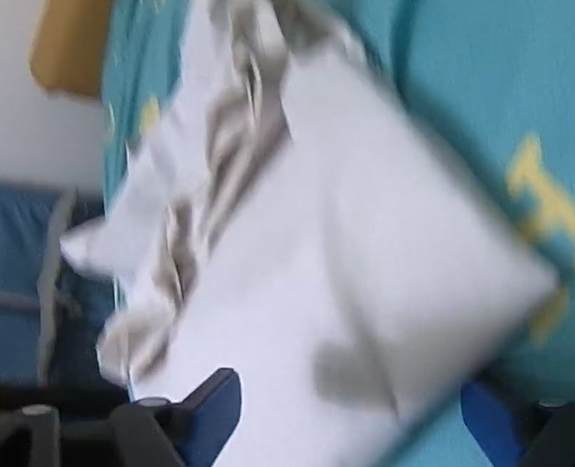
What depth does the camera see the surface at (573,370) at?
128 mm
What's the distance from my viewpoint to the surface at (66,317)?
1098 mm
How much deeper does the surface at (8,308) sit in the image than the surface at (181,10)?
946 mm
distance from camera to the surface at (516,43)?
165 mm
how far the surface at (8,308) from the surface at (15,101)
676 mm
